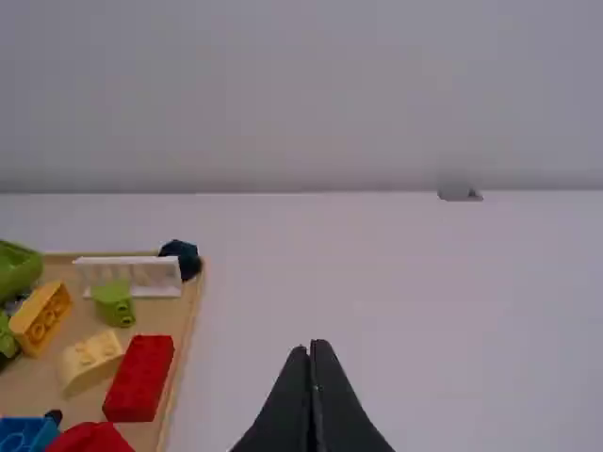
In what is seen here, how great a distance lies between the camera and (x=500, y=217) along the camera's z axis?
1.697ft

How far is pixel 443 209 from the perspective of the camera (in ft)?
1.753

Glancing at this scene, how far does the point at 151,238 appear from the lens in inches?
18.16

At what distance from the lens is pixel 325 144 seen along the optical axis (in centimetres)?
56.1

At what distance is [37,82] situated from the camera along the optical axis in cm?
49.4

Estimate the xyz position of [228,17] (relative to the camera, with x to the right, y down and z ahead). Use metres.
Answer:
(-0.103, -0.271, 0.465)

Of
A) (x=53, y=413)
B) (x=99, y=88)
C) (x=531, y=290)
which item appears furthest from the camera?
(x=99, y=88)

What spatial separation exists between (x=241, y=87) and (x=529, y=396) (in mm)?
481

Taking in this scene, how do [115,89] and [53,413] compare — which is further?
[115,89]

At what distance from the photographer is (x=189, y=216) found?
1.672 ft

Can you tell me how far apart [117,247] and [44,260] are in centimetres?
7.4

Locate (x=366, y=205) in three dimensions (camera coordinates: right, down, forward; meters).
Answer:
(0.082, -0.035, 0.540)

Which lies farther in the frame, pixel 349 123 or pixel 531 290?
pixel 349 123

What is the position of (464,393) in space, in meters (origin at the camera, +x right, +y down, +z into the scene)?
(0.123, 0.130, 0.289)

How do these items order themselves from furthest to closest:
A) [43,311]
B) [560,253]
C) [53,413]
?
[560,253] > [43,311] > [53,413]

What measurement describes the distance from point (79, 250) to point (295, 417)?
46.9cm

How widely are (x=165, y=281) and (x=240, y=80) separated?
29.7 cm

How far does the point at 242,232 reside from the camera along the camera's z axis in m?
0.476

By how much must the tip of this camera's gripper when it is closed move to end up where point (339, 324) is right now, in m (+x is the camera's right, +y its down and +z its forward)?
(0.028, 0.055, 0.252)

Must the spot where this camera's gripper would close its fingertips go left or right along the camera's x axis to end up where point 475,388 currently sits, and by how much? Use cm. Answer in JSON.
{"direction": "right", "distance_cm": 13.2}

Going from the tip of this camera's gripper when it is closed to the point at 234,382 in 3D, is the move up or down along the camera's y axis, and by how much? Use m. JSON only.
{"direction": "down", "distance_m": 0.089}

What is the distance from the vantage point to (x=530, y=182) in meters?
0.612

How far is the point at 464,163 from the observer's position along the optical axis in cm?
58.8

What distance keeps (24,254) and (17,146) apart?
0.921 feet

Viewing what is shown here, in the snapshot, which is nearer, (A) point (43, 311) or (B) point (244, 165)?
(A) point (43, 311)

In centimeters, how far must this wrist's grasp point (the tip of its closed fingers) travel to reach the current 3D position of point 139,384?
22.5

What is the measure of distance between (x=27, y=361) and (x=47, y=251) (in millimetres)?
174
